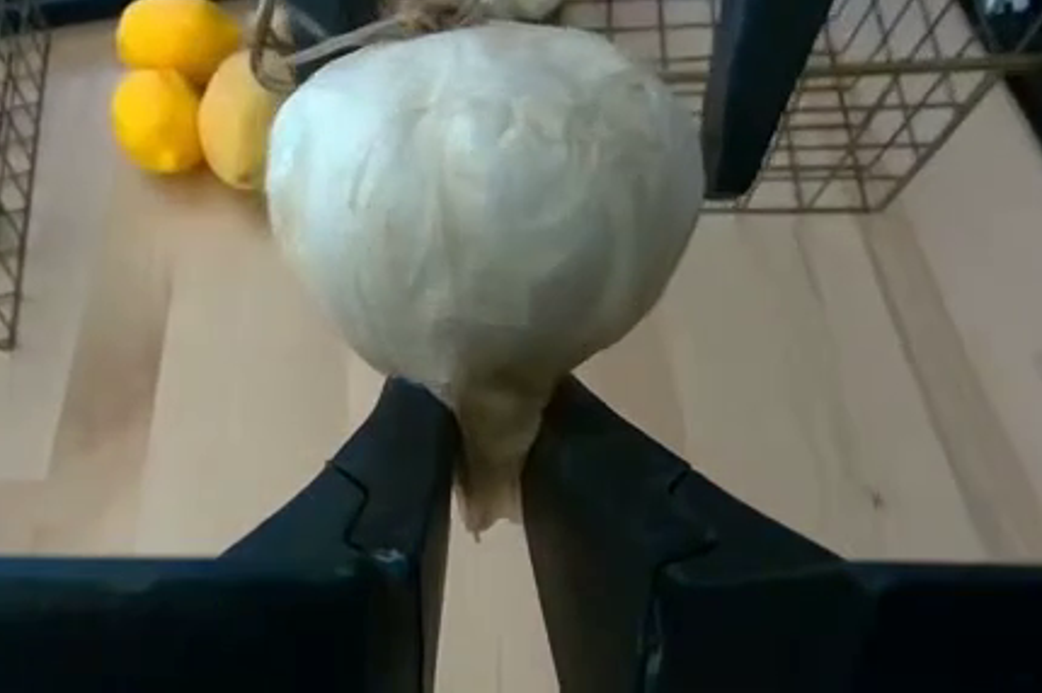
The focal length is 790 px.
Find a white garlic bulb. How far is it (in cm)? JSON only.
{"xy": [481, 209], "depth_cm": 7.6}
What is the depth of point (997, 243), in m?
0.337
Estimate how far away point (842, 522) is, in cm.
29.0
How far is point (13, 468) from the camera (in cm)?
35.7
